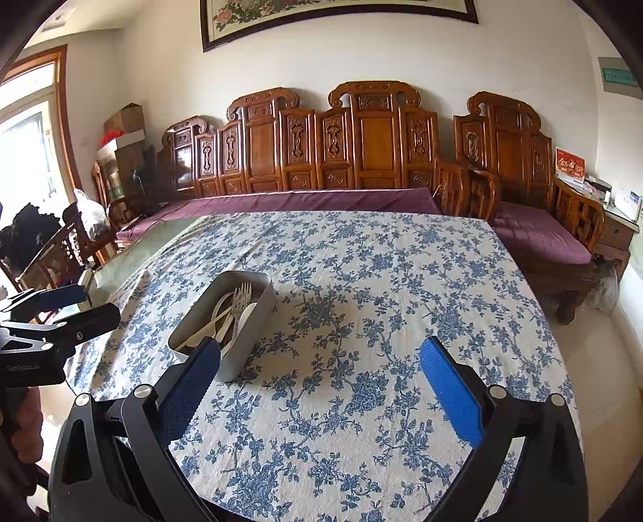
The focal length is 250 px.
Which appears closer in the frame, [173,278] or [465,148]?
[173,278]

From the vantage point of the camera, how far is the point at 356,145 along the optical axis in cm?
125.3

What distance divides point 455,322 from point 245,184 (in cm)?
151.1

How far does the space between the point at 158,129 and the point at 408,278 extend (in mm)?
2235

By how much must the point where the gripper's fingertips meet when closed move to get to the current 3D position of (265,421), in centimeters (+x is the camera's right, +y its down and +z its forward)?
(-7.2, 15.9, 14.5)

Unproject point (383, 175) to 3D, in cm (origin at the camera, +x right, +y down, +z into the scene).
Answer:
(35.3, -53.5, 127.7)

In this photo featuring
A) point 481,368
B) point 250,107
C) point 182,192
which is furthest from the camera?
point 182,192

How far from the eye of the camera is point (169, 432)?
0.200 ft

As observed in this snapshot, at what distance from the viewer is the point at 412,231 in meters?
0.643

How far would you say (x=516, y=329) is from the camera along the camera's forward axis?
33.1 centimetres

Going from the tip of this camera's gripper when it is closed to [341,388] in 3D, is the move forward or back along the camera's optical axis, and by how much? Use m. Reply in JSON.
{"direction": "forward", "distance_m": 0.179}

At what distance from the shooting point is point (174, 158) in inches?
62.50

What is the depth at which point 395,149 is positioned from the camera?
1.203 metres

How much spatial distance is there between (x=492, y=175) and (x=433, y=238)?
0.427 metres

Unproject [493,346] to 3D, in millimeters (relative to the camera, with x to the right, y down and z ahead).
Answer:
(282, 122, 317)

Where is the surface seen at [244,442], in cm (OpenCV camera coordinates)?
(-9.6, 21.8, 24.8)

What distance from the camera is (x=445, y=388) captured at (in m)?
0.087

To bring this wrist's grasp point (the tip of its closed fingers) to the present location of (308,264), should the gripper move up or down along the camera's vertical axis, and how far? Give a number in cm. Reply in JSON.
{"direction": "up", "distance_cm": 5.3}

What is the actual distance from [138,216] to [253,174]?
999 millimetres

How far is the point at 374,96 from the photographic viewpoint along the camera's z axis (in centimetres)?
110.6

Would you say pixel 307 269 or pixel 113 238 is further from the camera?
pixel 113 238

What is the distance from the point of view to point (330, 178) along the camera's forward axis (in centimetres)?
136.8

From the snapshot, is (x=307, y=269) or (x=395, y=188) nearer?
(x=307, y=269)

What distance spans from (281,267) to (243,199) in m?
1.017

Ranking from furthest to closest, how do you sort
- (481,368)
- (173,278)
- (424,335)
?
1. (173,278)
2. (424,335)
3. (481,368)

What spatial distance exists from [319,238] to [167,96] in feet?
6.401

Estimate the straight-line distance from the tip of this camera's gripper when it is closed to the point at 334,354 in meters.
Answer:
0.246
